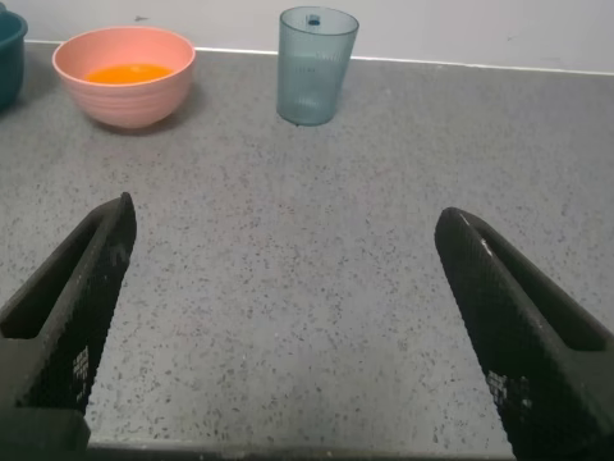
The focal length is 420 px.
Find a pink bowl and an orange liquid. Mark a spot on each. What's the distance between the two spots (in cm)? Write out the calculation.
Pink bowl: pixel (127, 106), depth ~ 41.4 cm
Orange liquid: pixel (123, 74), depth ~ 50.2 cm
Difference across the image ~ 7.3 cm
Depth difference = 50.2 - 41.4 = 8.8 cm
Straight-line distance = sqrt(difference across the image**2 + depth difference**2) = sqrt(7.3**2 + 8.8**2) = 11.4 cm
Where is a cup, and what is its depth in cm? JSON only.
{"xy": [306, 40], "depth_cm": 41.6}
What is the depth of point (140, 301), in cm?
31.0
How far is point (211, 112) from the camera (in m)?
0.505
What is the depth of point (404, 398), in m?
0.266
